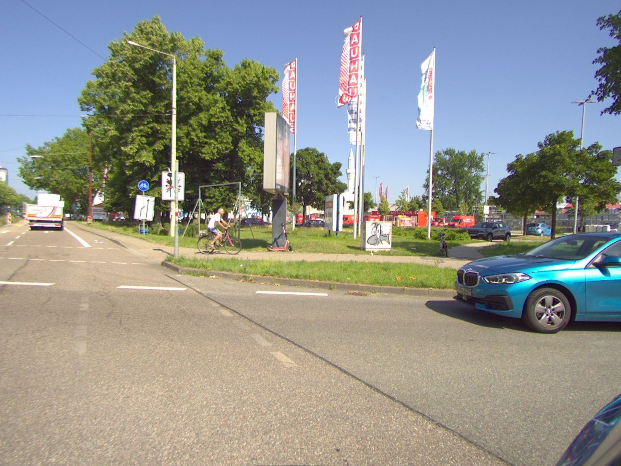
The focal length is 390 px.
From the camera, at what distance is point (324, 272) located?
933cm

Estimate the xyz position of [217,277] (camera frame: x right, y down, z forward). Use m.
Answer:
(-2.37, 1.10, 9.75)

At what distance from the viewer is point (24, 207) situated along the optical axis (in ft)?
103

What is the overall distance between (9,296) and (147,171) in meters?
37.2

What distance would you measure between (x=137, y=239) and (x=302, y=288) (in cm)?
1514

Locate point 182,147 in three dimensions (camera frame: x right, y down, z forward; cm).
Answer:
(-1299, -830, 3847)

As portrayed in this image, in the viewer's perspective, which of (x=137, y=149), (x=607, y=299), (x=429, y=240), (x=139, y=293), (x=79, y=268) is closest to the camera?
(x=607, y=299)

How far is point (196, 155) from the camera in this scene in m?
42.5

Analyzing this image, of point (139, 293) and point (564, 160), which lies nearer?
point (139, 293)

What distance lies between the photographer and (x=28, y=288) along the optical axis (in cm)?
741

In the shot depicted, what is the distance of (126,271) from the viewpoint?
1029cm

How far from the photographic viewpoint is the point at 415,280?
338 inches

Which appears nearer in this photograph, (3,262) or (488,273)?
(488,273)

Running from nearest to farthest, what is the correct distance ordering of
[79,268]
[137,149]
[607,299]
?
[607,299] → [79,268] → [137,149]

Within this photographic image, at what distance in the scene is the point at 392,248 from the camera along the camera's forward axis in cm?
1696

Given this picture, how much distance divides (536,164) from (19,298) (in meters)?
27.1

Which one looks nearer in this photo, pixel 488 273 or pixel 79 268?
pixel 488 273

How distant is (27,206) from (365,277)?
34017 millimetres

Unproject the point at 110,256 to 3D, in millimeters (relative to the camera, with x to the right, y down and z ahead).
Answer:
(-7443, 820, 13997)

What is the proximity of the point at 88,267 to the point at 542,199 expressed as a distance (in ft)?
82.9

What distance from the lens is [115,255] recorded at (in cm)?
1409

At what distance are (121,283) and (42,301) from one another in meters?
1.97

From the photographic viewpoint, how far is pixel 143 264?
12.0m
